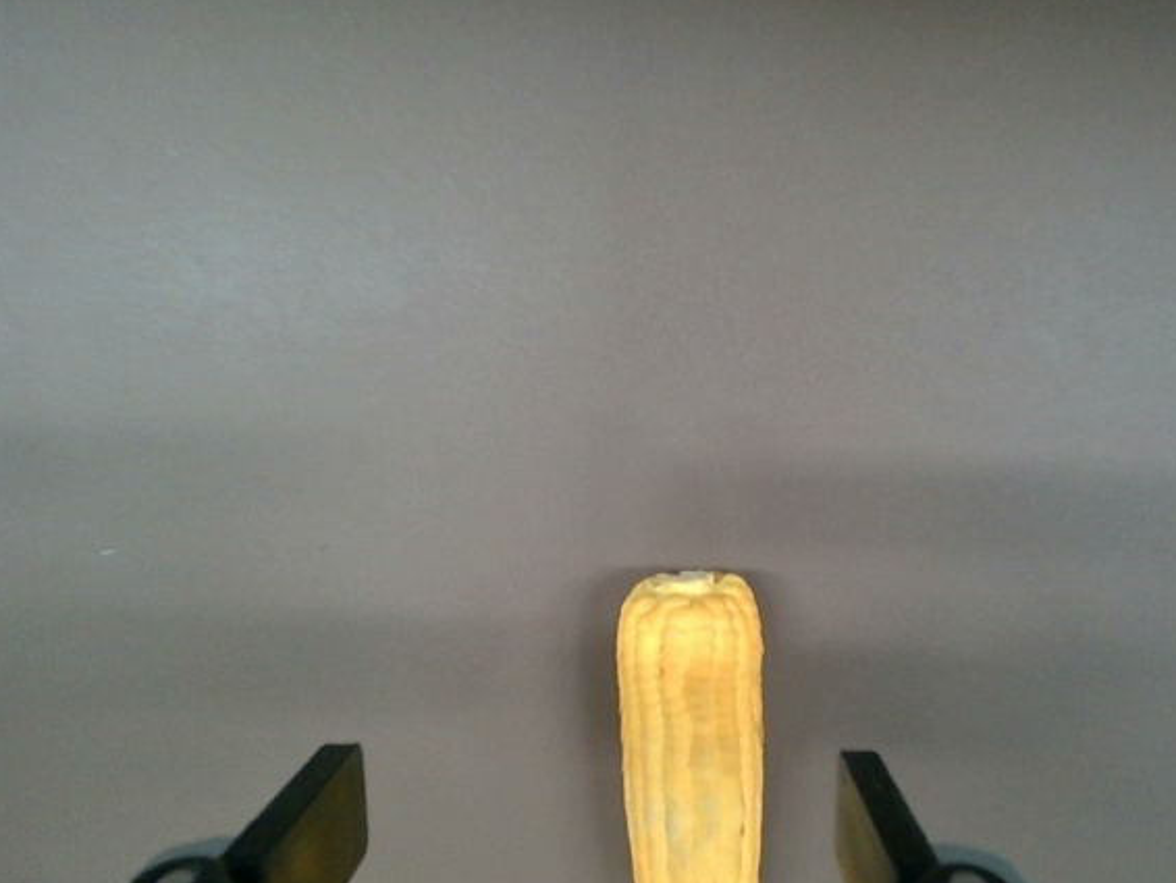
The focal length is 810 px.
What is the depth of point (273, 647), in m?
0.300
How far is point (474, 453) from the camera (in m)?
0.292
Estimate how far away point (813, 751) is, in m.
0.306
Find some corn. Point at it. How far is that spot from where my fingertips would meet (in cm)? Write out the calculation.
Where the fingertips would meet: at (609, 767), depth ≈ 16.4 cm
Corn: at (690, 632), depth ≈ 25.4 cm
Forward = object depth - fingertip depth = 25.4 - 16.4 = 9.0 cm
Right of the fingertips ≈ 2.0 cm
Down from the fingertips ≈ -1.0 cm
Distance = sqrt(forward^2 + right^2 + down^2) = sqrt(9.0^2 + 2.0^2 + (-1.0)^2) = 9.3 cm
